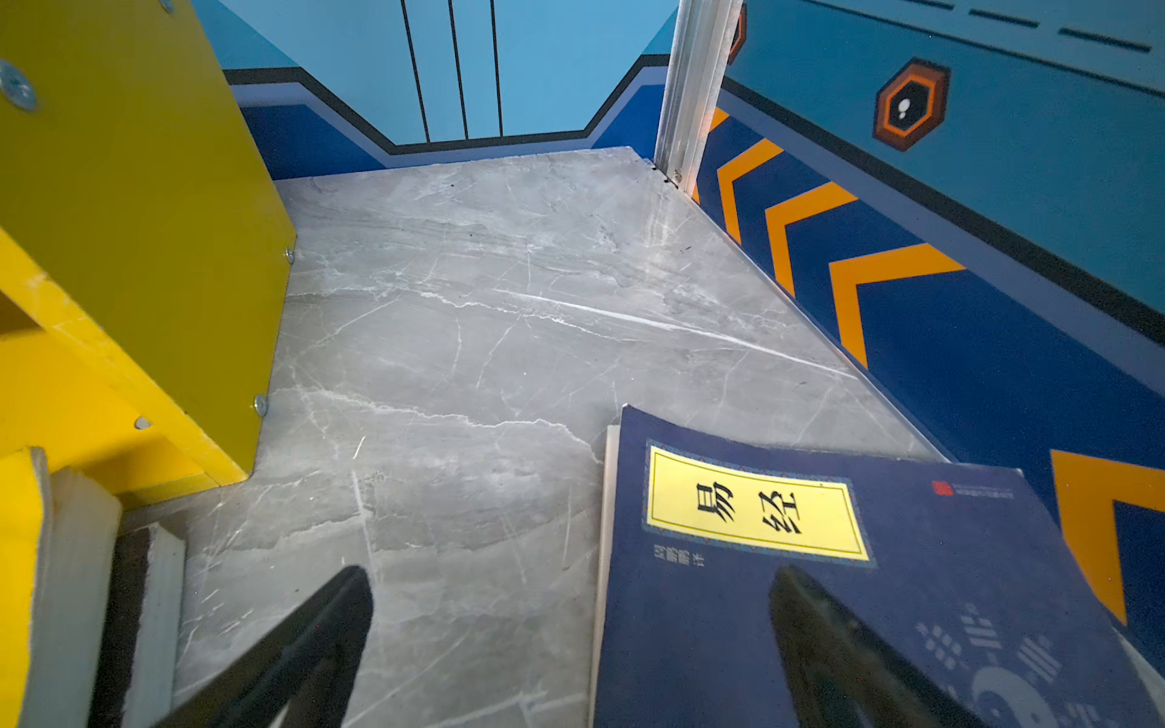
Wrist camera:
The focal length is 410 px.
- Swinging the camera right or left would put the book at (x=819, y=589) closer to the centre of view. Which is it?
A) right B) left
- A
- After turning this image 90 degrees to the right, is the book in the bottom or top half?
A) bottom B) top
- A
